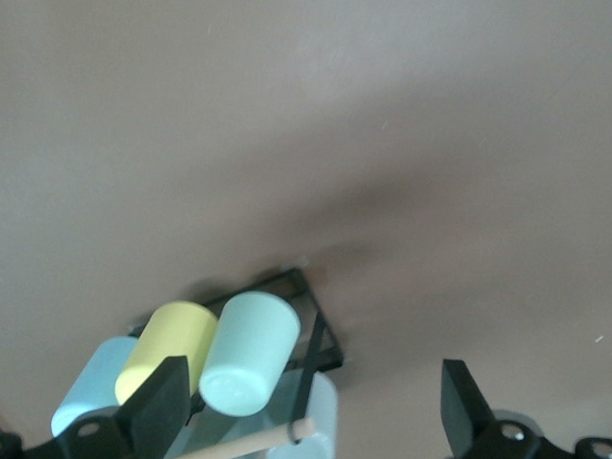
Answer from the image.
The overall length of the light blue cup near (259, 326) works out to 104mm.
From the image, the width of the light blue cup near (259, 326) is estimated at 62mm.
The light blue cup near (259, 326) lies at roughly 361mm from the camera.
